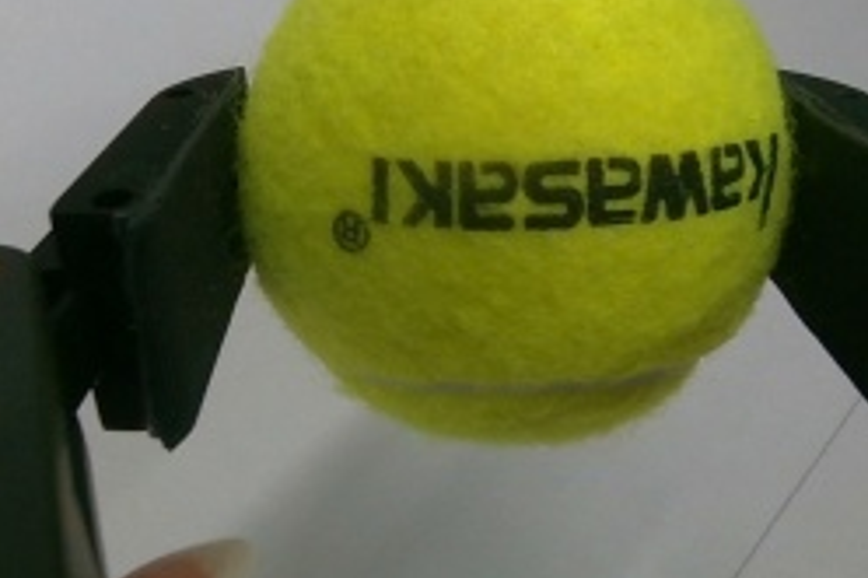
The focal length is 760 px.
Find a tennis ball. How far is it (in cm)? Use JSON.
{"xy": [512, 169], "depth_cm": 6.2}
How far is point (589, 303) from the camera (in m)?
0.065
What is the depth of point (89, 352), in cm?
7.4
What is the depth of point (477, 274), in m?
0.064
